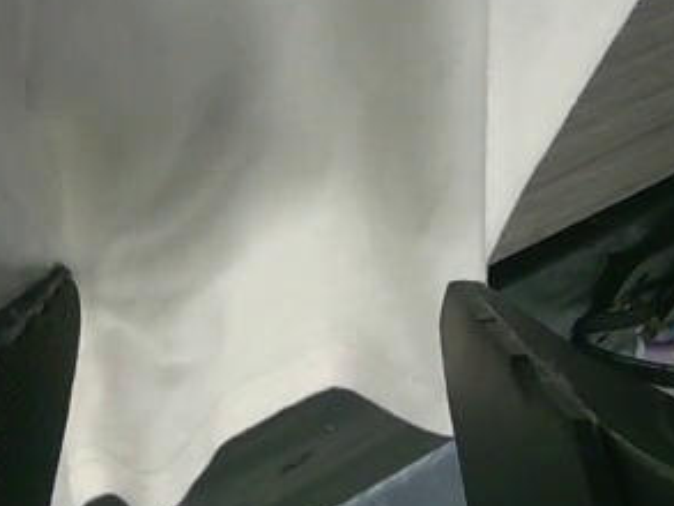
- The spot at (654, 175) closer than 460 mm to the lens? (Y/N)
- Y
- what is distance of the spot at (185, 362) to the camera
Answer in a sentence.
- Looking through the camera, the spot at (185, 362) is about 177 mm away.
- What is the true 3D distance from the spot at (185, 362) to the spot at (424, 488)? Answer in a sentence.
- The distance of the spot at (185, 362) from the spot at (424, 488) is about 232 mm.
